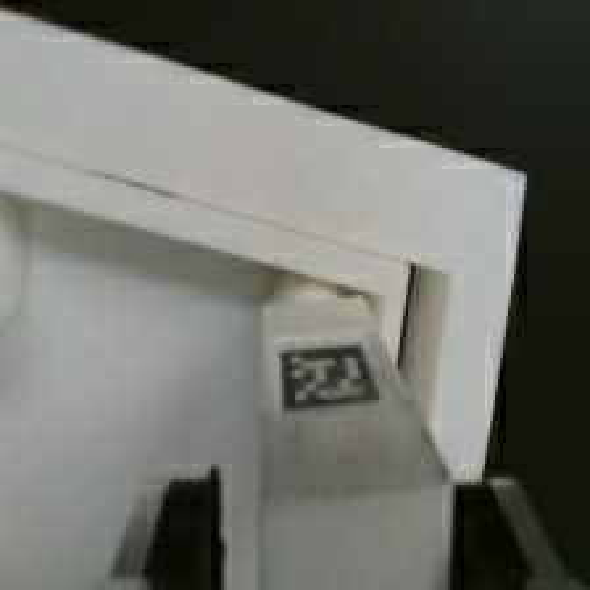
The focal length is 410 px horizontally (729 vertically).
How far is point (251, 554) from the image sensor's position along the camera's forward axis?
0.163m

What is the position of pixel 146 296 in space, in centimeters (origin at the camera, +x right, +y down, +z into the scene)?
(-5.4, 0.1, 14.8)

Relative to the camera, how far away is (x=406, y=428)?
72 millimetres

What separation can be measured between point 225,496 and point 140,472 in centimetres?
3.2

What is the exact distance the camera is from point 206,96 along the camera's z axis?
0.115 meters

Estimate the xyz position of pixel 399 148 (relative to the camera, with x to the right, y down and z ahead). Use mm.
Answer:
(29, -23, 120)

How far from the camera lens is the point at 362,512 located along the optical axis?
0.202 ft

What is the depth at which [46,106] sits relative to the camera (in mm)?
114

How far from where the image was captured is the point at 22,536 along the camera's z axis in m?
0.157

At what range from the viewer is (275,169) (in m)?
0.119

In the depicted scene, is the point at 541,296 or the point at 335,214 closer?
the point at 335,214

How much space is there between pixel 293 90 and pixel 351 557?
103mm

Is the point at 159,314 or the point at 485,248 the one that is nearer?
the point at 485,248

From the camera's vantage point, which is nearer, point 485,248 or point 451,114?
point 485,248

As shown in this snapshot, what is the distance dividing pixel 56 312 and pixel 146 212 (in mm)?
53

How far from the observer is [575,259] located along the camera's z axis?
0.525ft

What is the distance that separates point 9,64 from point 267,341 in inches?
3.20

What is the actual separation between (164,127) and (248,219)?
0.089 feet

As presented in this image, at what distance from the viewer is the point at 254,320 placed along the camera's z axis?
15.1 centimetres

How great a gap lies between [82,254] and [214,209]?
0.187ft

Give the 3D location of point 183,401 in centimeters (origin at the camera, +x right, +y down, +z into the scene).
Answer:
(-4.3, 2.3, 15.4)
